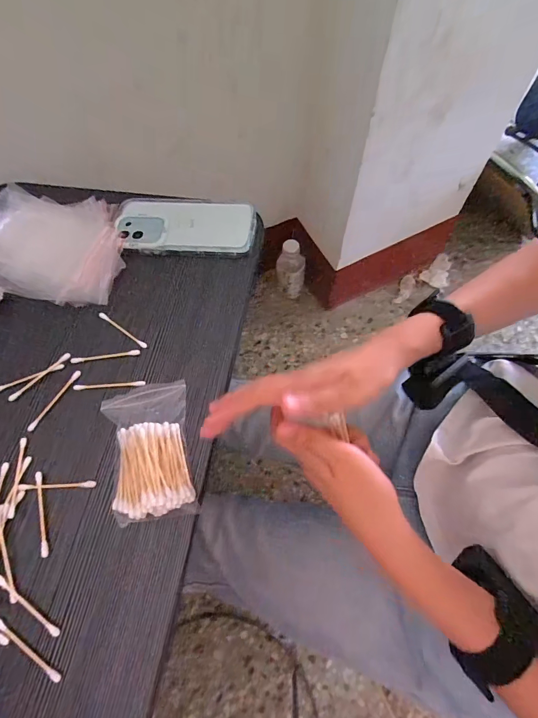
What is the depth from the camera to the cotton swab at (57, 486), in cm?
31.9
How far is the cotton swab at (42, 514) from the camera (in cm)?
31.0
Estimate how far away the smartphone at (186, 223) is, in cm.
42.9
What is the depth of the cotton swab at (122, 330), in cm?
38.3
